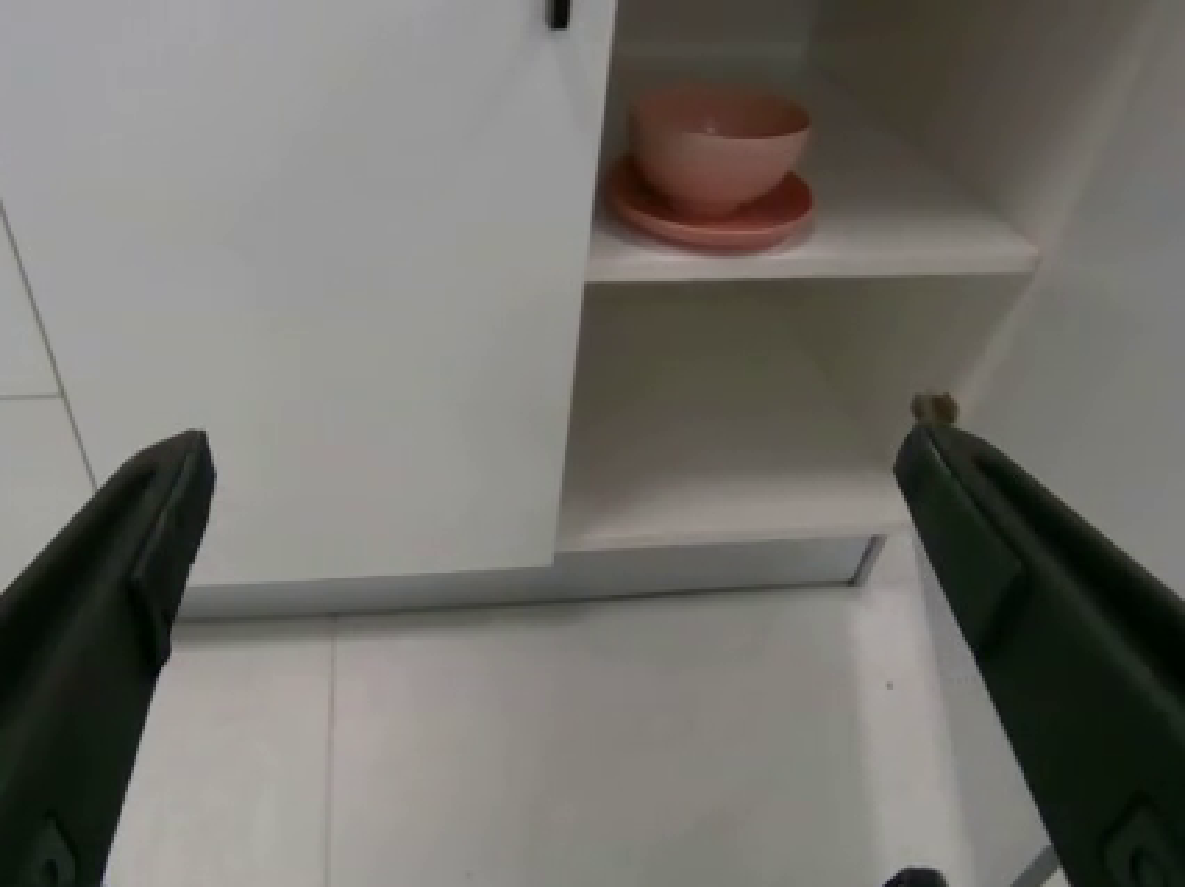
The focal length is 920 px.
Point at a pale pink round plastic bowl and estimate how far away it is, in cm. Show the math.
Location: (719, 157)
Edge pixels: (632, 151), (802, 151)
Apparent size = 802 - 632 = 170 px
True size ≈ 12.6 cm
Depth = focal length * true size / apparent size = 920 * 12.6 / 170 = 68.2 cm
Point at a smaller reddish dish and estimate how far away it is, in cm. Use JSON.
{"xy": [758, 226], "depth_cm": 69.3}
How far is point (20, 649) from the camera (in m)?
0.090
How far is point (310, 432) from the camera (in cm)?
70.6
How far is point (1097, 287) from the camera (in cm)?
66.4
